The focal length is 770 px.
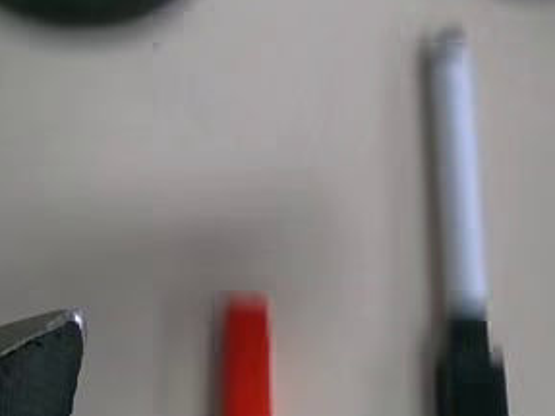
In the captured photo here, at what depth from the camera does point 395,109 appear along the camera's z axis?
0.610 feet

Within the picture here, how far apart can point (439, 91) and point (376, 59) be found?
0.70 inches

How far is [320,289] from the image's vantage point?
16.7 centimetres

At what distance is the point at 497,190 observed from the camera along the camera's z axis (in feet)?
0.603

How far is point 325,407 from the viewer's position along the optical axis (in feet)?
0.519

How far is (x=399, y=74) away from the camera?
190mm

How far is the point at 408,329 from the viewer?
0.167 meters

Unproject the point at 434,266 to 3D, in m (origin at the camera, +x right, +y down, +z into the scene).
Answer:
(0.036, 0.014, 0.174)

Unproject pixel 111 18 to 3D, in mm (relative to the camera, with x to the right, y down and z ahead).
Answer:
(-38, -43, 179)

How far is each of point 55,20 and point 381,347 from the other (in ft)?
0.342

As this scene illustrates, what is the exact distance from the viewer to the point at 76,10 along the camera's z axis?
0.573 ft

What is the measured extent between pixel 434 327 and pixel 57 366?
0.099m

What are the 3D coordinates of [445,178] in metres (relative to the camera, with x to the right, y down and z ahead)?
(0.039, -0.006, 0.178)

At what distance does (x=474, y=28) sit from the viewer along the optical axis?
0.199 meters

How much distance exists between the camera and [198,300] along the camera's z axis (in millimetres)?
160
